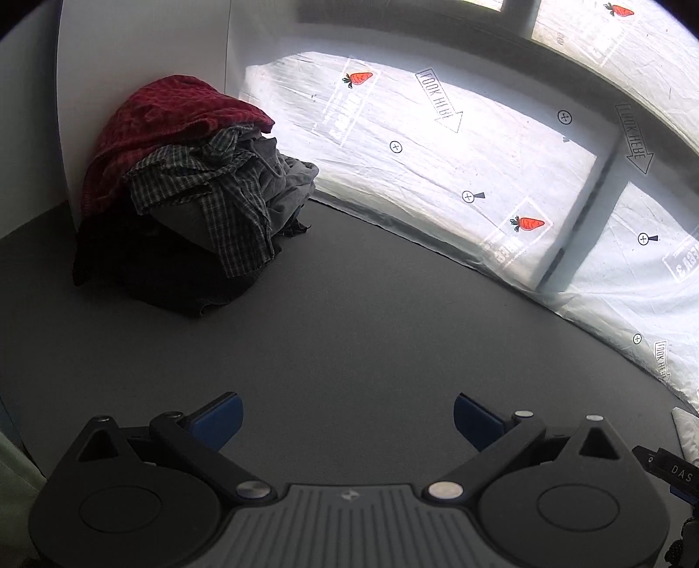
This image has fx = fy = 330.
how far away is the point at (x=342, y=66) from the camera in this shot
A rough figure will do.
22 in
Checking: how far is the point at (x=456, y=254) from the dark grey table at (x=349, y=332)? A rough figure will do.
15 in
The point at (x=500, y=99) nearer to the lens than the point at (x=456, y=254)? (yes/no)
yes
how far is it the point at (x=342, y=66) to the point at (x=500, y=99)
A rough figure will do.
14 in
I want to know how far the point at (x=289, y=139) is from the point at (x=277, y=202). A rough figure will do.
15 in
Tell me the distance from the camera to the dark grey table at (x=349, y=332). A rough figure will do.
19 in
Give me the range from the camera to the point at (x=277, y=202). A rough figure will do.
18 in
Where along the depth axis is the point at (x=289, y=139), counting from the camera? A rough figure will do.
28 in
